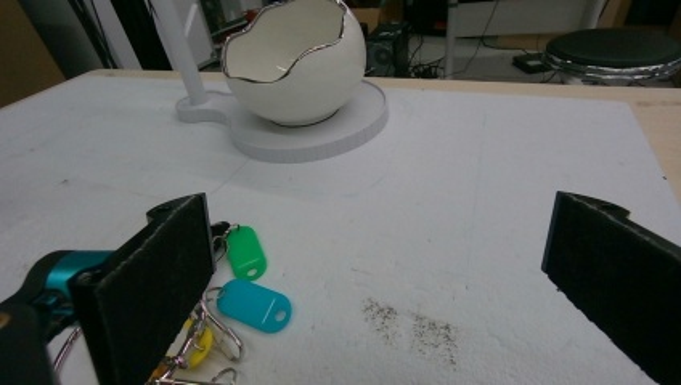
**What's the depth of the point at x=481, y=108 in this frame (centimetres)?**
Roughly 35.1 centimetres.

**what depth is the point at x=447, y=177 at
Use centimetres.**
The depth is 27.3 centimetres.

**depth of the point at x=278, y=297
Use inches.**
7.6 inches, roughly.

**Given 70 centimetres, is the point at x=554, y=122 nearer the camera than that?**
Yes

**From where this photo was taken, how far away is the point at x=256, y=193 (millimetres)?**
About 284 millimetres from the camera.

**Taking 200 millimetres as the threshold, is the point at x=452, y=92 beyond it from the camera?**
Yes

